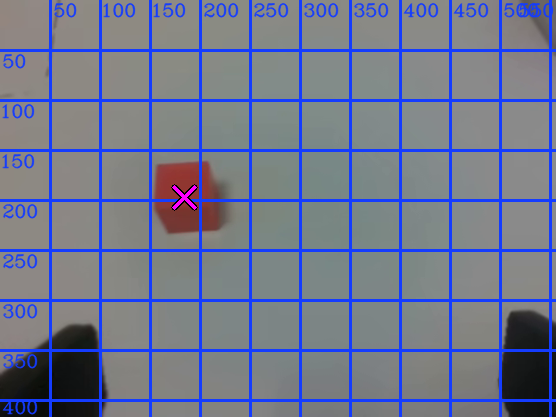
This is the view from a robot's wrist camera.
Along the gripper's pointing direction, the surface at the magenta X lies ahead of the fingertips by 23.3 cm.
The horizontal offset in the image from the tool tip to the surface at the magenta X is 7.5 cm left.
